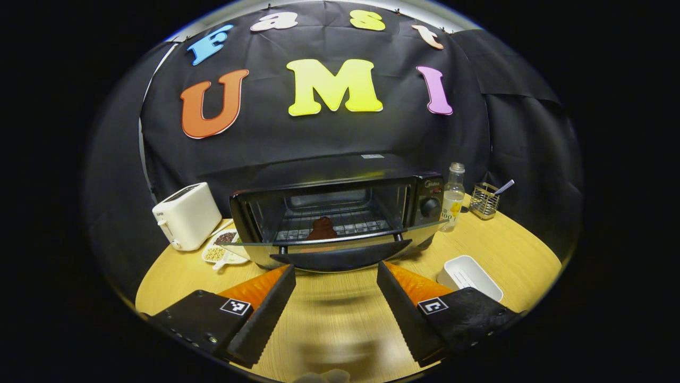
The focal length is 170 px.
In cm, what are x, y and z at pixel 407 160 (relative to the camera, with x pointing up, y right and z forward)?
(15.7, 26.1, 60.1)

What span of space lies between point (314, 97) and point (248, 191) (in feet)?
1.528

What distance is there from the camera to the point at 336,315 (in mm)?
194

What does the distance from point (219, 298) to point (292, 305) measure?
0.653ft

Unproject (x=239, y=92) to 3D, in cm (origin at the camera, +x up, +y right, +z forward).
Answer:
(42.5, -35.7, 42.1)

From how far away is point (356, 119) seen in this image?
531 millimetres

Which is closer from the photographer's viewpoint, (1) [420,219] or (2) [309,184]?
(2) [309,184]

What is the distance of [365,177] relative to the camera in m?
0.215

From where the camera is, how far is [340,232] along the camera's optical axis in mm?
344

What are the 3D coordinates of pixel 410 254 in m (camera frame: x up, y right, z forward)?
(-0.132, 0.142, 0.301)

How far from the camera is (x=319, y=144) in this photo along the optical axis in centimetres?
54.1

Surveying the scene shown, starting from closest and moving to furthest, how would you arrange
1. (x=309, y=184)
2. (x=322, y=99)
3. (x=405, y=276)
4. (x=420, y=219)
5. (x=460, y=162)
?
(x=405, y=276), (x=309, y=184), (x=420, y=219), (x=322, y=99), (x=460, y=162)

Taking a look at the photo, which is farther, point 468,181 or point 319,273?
point 468,181

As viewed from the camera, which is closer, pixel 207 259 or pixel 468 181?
pixel 207 259

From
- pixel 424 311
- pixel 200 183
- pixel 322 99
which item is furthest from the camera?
pixel 322 99

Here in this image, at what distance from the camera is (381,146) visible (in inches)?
22.53

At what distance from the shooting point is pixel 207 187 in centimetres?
43.2

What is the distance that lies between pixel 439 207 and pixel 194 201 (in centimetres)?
57.4

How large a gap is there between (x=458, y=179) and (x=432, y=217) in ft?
0.506

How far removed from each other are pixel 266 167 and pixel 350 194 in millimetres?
298

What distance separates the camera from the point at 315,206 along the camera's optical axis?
1.469 ft

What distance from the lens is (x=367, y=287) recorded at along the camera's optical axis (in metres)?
0.244

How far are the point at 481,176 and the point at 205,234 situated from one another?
1225mm
